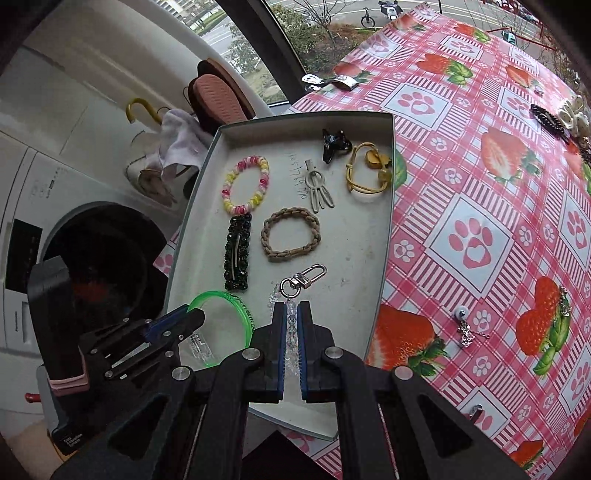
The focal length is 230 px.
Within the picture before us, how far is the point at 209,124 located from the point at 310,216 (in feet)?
1.309

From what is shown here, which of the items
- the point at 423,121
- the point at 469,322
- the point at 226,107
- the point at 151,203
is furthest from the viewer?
the point at 151,203

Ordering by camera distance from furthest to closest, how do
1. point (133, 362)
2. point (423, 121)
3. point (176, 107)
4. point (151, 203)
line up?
point (151, 203) > point (176, 107) > point (423, 121) > point (133, 362)

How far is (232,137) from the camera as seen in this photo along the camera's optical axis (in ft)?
0.869

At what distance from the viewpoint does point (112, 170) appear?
0.543 metres

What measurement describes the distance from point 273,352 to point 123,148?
83.0cm

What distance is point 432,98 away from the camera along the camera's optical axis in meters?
0.193

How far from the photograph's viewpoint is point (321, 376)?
6.8 centimetres

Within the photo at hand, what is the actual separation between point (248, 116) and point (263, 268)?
1.763ft

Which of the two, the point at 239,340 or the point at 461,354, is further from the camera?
the point at 239,340

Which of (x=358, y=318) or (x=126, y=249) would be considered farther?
(x=126, y=249)

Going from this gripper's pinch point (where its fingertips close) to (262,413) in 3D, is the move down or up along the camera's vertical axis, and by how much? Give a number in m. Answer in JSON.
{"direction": "down", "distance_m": 0.107}

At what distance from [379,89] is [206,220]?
287 mm

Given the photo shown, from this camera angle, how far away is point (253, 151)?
0.264 metres

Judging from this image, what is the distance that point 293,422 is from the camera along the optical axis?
0.157m

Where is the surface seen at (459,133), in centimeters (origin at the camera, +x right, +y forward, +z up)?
(18.9, 17.3, 13.3)

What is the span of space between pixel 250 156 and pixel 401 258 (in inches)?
8.23

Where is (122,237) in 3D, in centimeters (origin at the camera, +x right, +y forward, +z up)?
(-53.0, 58.0, 4.8)

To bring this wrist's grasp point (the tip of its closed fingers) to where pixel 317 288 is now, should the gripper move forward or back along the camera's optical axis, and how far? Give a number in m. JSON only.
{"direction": "forward", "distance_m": 0.069}

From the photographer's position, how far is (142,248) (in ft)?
2.106

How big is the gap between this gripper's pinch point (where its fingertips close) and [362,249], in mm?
96

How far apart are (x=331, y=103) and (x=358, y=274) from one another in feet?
0.755

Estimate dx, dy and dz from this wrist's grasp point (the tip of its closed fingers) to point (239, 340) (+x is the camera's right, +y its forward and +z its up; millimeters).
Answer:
(-51, 87, -53)

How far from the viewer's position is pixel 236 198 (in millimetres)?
256

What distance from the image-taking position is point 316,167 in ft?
0.737

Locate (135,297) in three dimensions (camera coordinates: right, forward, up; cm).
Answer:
(-57.1, 69.4, -16.8)

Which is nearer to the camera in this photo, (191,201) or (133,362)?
(133,362)
